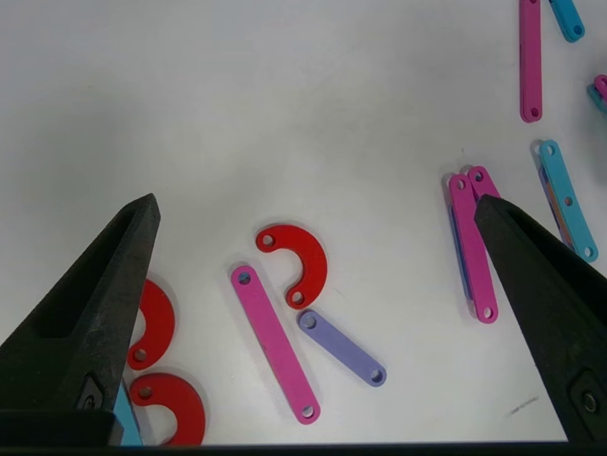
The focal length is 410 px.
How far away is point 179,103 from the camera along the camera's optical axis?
0.317m

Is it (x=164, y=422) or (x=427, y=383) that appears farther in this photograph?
(x=427, y=383)

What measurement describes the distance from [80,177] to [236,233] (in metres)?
0.123

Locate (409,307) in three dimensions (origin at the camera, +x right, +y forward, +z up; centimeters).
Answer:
(8.9, 34.8, -6.7)

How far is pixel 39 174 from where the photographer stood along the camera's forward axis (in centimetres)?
28.9

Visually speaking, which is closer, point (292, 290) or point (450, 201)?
point (292, 290)

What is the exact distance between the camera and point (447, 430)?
13.73 inches

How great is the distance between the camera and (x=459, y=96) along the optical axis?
37.6cm

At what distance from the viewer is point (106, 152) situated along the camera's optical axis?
30.1 cm

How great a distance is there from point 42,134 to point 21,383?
0.286m

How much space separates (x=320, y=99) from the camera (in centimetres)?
34.4

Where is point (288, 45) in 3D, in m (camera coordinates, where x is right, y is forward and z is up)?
(-0.013, 0.342, 0.154)

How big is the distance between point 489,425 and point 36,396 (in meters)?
0.387

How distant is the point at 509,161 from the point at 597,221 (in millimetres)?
110

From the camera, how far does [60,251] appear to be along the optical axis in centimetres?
28.9

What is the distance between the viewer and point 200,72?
1.060 feet

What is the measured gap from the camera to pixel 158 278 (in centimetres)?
30.2

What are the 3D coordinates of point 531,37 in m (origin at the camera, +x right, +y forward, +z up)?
(0.217, 0.392, 0.182)

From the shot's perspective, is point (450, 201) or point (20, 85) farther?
point (450, 201)

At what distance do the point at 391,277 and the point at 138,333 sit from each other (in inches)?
8.06

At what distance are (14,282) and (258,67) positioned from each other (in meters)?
0.246

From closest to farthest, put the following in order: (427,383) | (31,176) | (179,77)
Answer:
(31,176)
(179,77)
(427,383)

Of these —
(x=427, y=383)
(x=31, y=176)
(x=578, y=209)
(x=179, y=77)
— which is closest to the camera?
(x=31, y=176)
